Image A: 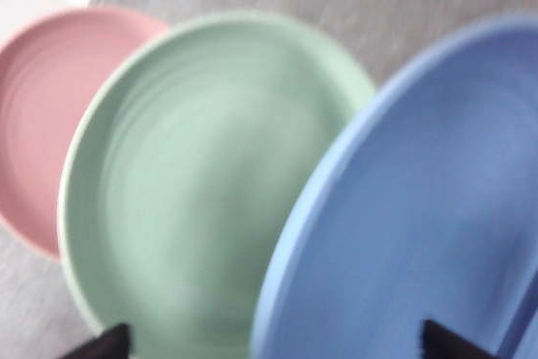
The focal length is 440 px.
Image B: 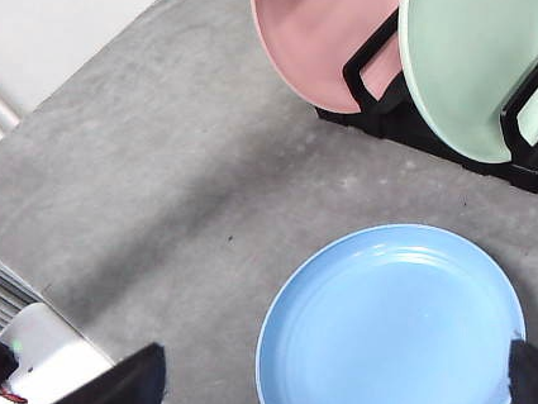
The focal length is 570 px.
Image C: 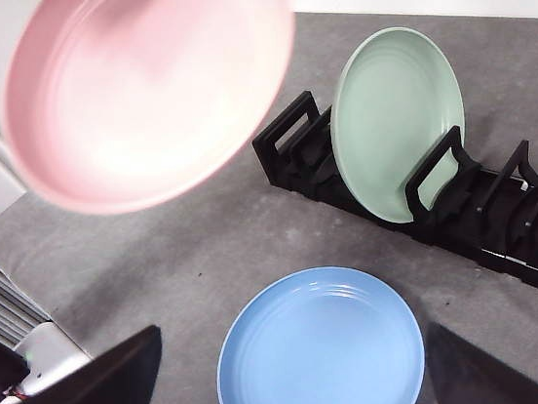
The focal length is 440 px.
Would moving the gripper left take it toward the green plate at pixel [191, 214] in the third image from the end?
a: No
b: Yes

b

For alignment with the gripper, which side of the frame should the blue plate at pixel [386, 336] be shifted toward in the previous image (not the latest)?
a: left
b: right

a

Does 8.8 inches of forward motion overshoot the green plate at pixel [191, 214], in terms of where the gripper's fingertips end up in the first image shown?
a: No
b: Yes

b

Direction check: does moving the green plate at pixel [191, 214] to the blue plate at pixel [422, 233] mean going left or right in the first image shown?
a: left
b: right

b

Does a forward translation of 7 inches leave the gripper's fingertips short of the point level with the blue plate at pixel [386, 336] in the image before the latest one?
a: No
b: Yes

b

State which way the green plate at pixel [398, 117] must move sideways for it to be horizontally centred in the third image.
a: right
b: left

b

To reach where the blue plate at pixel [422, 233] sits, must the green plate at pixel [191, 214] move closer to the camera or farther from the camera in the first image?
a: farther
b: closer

b

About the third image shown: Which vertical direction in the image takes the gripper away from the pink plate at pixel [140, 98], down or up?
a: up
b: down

b

